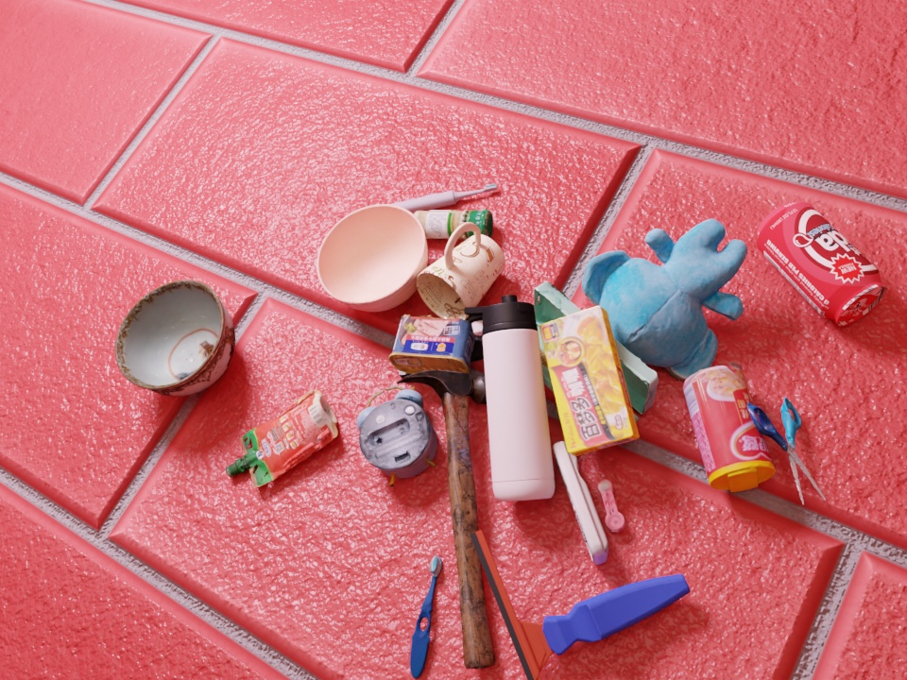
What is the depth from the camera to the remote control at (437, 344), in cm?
109.6
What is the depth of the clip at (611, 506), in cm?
94.1
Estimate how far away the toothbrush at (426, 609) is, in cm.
95.0
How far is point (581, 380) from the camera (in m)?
0.939
